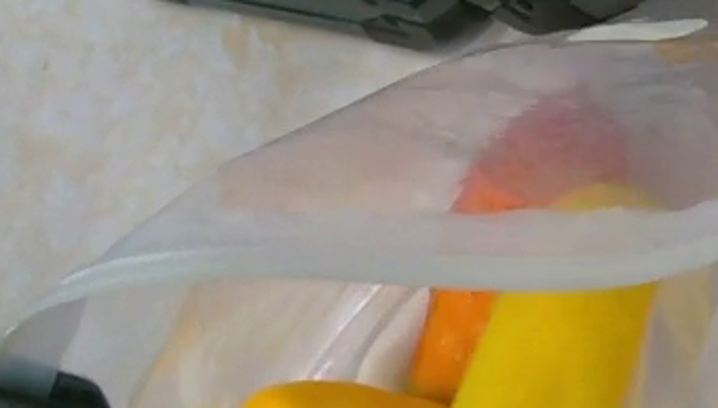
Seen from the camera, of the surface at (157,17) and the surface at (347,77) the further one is the surface at (157,17).
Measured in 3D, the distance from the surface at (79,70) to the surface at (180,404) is 19.6 centimeters.
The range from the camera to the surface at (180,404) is 39.9 centimeters.
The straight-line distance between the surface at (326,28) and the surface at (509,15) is 12.0 centimeters.
